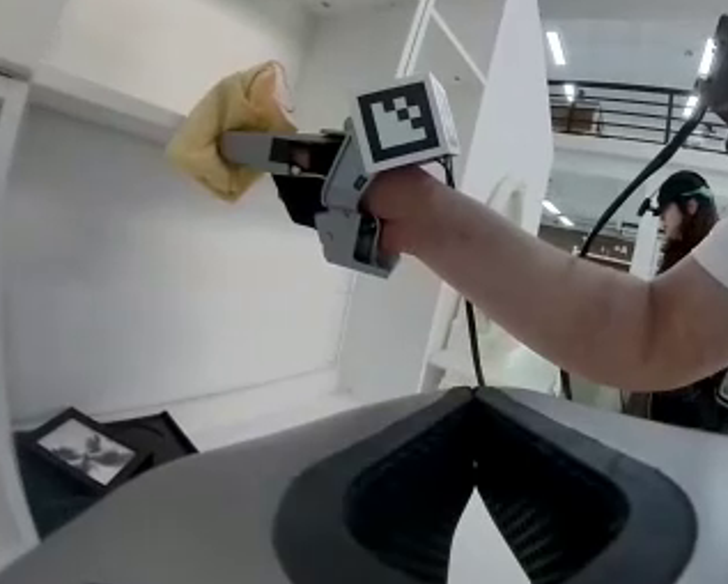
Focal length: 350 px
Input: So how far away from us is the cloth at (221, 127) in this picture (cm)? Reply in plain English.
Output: The distance between the lens and the cloth at (221, 127) is 28.6 centimetres.
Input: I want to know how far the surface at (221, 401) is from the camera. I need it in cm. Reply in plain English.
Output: From where the picture was taken, the surface at (221, 401) is about 69.7 centimetres away.
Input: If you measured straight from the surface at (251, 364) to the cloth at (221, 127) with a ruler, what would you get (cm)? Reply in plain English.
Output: Measured point to point, the surface at (251, 364) and the cloth at (221, 127) are 54.2 centimetres apart.
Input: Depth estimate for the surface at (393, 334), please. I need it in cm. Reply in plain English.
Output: The camera is separated from the surface at (393, 334) by 82.2 centimetres.
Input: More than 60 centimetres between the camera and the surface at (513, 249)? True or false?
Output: false
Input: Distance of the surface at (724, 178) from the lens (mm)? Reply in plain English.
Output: The surface at (724, 178) lies at roughly 2409 millimetres from the camera.
